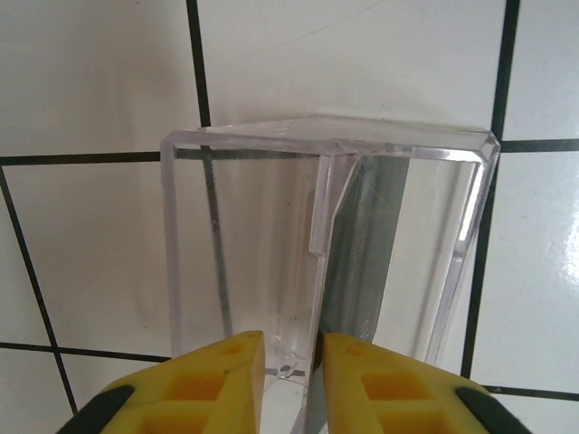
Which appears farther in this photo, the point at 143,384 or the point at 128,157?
the point at 128,157

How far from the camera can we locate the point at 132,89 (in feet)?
0.438

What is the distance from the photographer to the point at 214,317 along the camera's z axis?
6.32 inches

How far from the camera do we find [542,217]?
0.122m

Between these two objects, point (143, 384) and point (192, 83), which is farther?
point (192, 83)

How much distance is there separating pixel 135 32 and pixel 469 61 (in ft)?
0.373

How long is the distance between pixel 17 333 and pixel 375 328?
18.5 centimetres

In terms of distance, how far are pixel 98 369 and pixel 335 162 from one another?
0.540 feet

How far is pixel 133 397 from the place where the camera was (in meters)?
0.061

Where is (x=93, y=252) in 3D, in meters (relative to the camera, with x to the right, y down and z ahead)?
(-0.088, 0.015, 0.162)

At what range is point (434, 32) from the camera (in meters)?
0.110

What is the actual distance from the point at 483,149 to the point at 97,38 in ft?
0.465

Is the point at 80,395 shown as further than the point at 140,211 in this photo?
Yes

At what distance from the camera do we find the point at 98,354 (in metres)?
0.183

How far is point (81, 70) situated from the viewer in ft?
0.442

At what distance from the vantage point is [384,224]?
131mm

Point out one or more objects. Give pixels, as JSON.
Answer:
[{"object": "clear box", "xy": [235, 235]}]

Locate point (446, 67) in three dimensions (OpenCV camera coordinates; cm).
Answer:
(5.0, -4.8, 11.2)
